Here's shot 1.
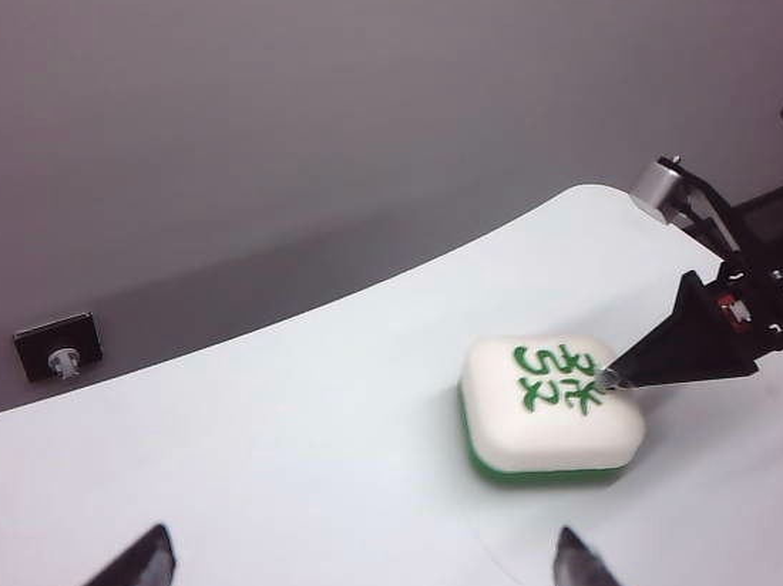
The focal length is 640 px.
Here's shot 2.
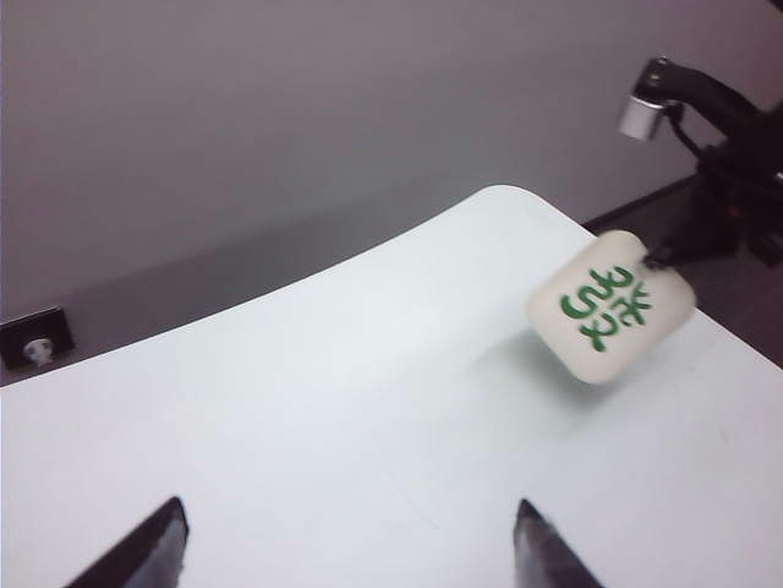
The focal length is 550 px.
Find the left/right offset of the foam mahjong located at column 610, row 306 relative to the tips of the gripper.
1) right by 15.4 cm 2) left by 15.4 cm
1
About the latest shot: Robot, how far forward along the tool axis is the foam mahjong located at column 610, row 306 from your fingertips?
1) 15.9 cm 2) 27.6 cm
2
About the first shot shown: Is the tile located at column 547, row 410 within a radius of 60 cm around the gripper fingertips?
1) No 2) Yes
2
